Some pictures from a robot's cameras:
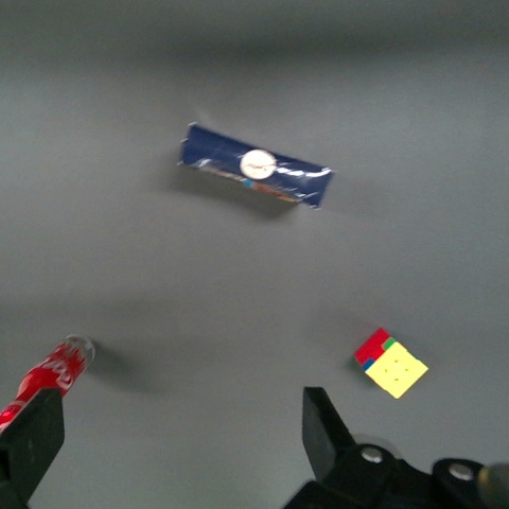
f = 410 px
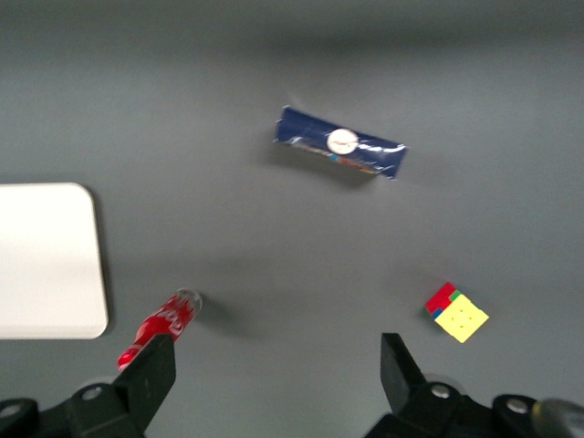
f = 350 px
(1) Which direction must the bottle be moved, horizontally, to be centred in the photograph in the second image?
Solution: right
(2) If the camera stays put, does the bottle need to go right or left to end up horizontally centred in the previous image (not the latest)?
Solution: right
